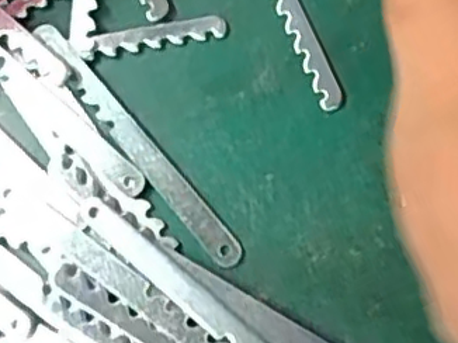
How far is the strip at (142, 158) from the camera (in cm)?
36.8
